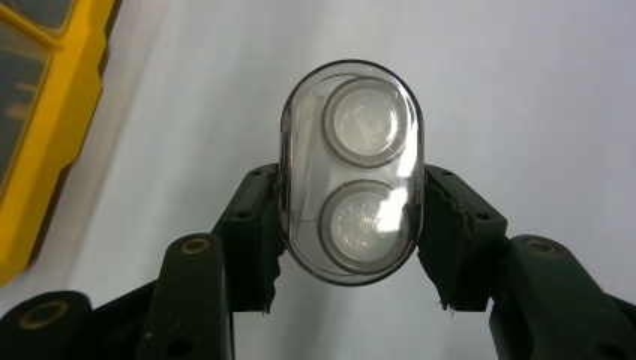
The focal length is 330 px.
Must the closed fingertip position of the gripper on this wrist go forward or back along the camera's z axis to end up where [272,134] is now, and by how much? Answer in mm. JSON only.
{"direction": "forward", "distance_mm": 82}

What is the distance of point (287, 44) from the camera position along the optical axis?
20.3cm

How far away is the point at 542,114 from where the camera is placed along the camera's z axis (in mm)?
186

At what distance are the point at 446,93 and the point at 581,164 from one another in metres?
0.08

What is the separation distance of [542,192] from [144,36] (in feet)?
0.85

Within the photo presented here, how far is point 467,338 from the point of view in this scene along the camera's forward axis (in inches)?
6.75

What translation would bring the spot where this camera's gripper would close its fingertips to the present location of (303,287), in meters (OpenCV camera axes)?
(-0.018, 0.052, 0.068)

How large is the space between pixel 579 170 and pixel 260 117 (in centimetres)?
18.4

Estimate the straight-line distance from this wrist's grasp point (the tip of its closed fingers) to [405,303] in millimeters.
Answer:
94

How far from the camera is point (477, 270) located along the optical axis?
0.07 metres

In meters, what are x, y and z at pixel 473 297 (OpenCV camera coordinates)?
(0.037, 0.028, 0.078)

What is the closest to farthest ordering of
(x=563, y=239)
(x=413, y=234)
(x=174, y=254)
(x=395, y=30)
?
1. (x=174, y=254)
2. (x=413, y=234)
3. (x=563, y=239)
4. (x=395, y=30)

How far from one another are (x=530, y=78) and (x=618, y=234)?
9.7cm

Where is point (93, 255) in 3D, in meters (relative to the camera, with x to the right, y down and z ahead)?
(-0.133, 0.045, 0.192)

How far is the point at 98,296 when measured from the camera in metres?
0.19

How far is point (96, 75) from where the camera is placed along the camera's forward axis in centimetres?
20.0

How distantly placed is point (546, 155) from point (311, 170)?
15.8cm

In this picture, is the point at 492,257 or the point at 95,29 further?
the point at 95,29

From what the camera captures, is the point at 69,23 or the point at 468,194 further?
the point at 69,23

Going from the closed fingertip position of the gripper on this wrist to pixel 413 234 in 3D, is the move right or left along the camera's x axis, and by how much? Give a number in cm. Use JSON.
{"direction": "right", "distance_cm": 1.7}

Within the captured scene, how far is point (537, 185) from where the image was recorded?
7.09 inches

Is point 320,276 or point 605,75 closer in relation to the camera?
point 320,276

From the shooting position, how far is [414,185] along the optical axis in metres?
0.09

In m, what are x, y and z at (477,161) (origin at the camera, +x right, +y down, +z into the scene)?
(0.091, -0.011, 0.184)

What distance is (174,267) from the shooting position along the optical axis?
0.210ft

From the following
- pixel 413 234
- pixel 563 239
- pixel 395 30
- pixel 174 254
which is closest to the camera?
pixel 174 254

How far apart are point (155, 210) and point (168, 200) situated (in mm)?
10
